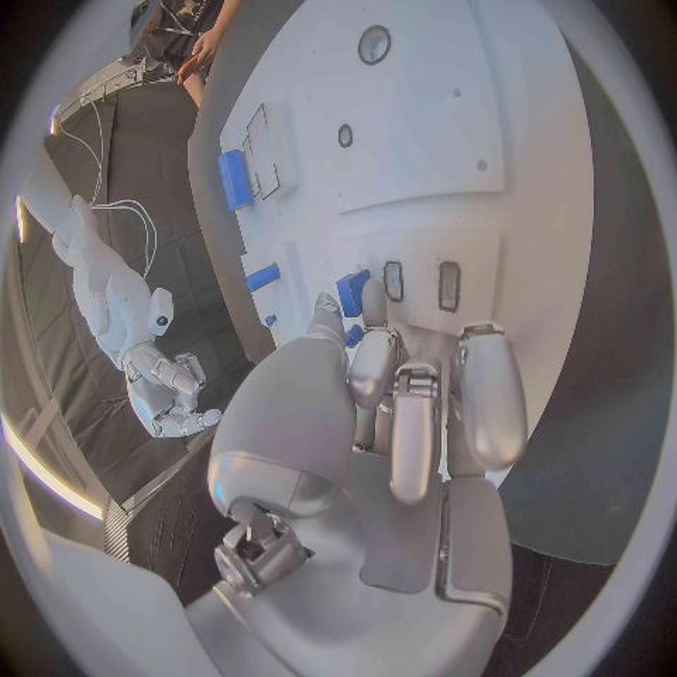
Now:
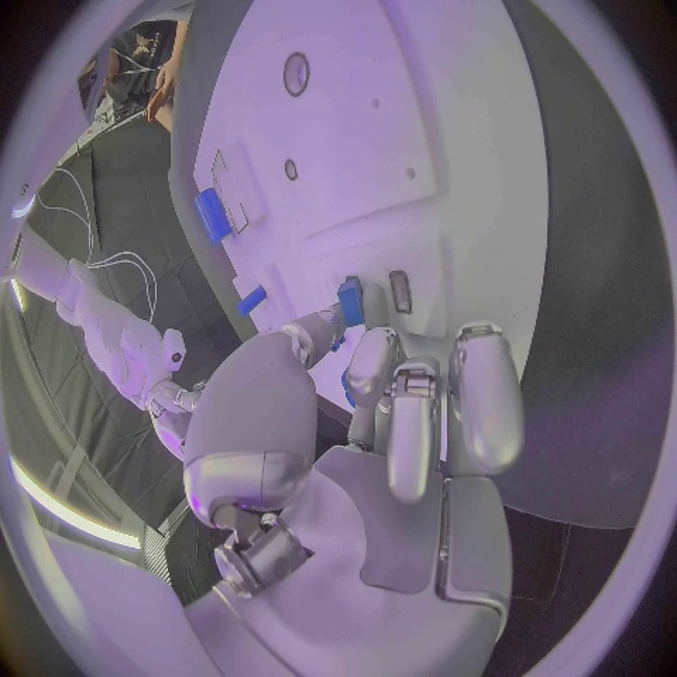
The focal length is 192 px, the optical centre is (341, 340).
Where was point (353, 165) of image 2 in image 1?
[421, 144]
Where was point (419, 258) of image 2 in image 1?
[476, 252]
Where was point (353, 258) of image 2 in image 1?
[399, 242]
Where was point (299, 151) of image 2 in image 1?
[360, 120]
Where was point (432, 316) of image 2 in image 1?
[477, 317]
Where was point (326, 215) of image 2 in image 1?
[378, 189]
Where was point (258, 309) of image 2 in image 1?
[266, 290]
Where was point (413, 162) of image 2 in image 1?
[487, 156]
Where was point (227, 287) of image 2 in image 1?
[233, 263]
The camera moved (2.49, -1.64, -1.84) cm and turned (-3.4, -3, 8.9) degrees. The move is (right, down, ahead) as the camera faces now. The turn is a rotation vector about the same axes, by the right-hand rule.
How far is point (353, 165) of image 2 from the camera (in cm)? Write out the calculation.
Same point in image 1: (421, 144)
Lens distortion: too large to triangulate
Estimated depth ≈ 8.5 cm
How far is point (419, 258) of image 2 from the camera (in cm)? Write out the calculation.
Same point in image 1: (476, 252)
Lens distortion: too large to triangulate
Estimated depth ≈ 9.2 cm
